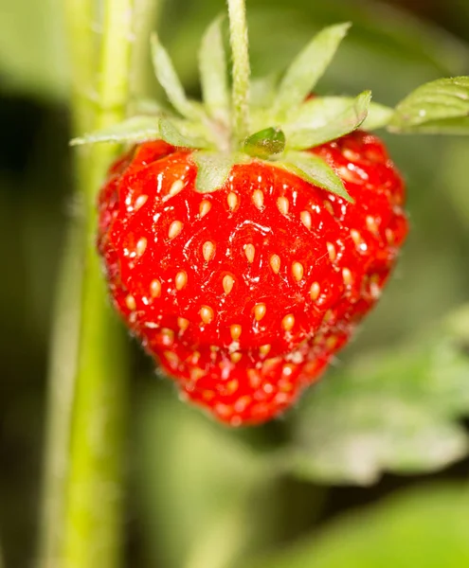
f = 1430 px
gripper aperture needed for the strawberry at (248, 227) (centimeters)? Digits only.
2.3
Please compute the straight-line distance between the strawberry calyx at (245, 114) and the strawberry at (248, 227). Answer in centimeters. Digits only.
0.9
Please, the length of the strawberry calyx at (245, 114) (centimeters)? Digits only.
2.5
